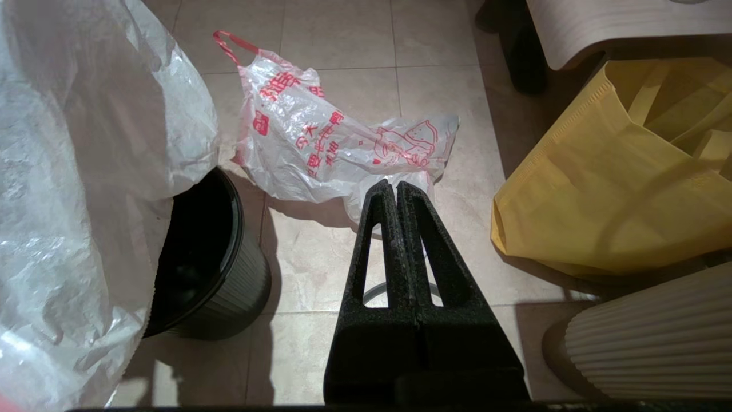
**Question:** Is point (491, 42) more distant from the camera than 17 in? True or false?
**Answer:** true

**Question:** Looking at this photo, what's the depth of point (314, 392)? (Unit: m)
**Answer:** 0.62 m

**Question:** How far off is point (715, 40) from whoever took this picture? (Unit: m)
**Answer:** 0.43 m

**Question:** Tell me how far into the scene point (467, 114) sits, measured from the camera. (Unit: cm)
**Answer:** 85 cm

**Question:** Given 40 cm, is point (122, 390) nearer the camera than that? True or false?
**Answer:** false

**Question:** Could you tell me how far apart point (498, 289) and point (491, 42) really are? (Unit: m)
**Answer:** 0.63 m

